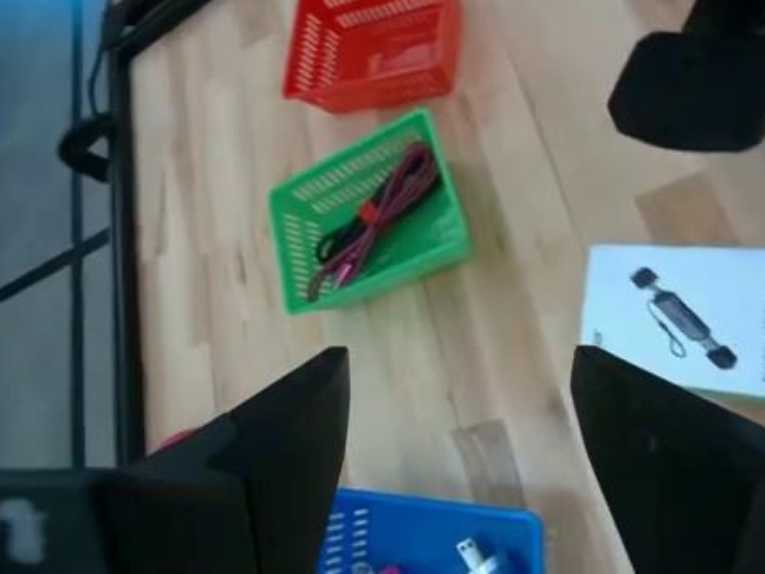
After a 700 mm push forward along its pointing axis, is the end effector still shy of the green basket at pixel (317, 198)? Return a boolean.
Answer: false
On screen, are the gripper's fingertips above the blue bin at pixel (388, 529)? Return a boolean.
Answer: true
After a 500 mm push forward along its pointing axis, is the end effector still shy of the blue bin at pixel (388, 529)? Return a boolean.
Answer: false
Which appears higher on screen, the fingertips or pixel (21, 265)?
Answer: pixel (21, 265)
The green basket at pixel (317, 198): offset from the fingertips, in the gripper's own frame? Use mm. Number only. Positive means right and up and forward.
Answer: -95, -39, 360
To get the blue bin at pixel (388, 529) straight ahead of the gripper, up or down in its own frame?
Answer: down
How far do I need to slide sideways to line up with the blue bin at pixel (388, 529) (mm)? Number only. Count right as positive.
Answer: -31
